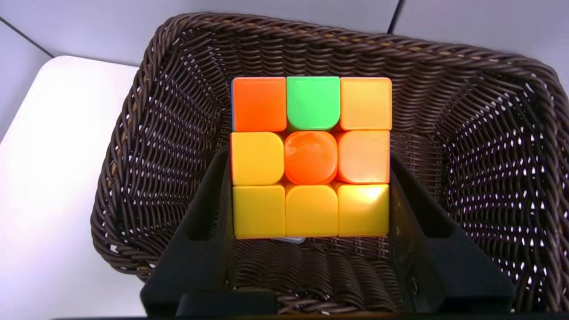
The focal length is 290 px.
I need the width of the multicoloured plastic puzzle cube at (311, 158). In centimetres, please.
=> 6.1 cm.
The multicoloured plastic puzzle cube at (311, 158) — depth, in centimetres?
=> 11.0 cm.
